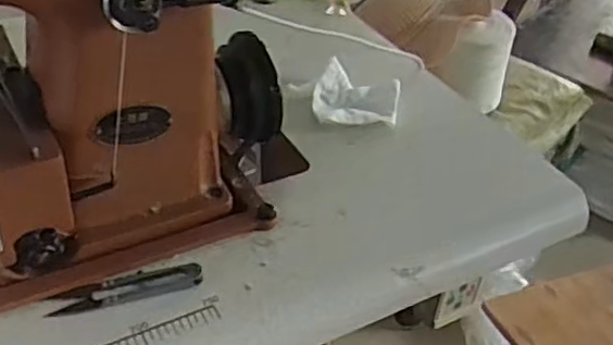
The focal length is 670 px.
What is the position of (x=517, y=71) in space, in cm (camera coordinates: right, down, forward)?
(42.9, -20.5, 135.9)

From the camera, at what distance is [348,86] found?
67.1 centimetres

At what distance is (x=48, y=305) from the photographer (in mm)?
445

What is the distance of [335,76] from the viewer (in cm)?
66.9

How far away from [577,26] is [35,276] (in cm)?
165.5

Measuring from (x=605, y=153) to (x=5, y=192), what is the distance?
5.447 feet

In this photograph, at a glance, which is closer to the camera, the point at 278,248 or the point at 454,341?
the point at 278,248

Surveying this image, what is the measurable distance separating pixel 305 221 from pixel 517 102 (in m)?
0.842

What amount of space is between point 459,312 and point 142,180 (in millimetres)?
371

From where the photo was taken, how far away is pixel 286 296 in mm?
470

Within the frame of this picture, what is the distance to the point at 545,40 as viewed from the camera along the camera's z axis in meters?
1.845

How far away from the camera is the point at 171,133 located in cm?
47.9

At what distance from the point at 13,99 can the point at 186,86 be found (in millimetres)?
111

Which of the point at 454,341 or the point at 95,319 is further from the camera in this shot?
the point at 454,341

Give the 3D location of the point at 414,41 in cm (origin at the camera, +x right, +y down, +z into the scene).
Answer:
(18.4, -22.2, 113.8)

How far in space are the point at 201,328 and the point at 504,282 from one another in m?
1.057

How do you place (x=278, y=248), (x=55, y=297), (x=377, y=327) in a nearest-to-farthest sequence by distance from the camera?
(x=55, y=297)
(x=278, y=248)
(x=377, y=327)

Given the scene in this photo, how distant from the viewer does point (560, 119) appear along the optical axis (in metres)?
1.255

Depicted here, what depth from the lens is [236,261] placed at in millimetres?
482

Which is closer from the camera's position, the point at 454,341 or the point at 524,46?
the point at 454,341

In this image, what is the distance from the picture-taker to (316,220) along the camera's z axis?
20.84 inches

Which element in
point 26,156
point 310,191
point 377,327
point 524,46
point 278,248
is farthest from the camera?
point 524,46

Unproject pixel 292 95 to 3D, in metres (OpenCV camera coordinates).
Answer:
(-0.013, -0.076, 0.661)
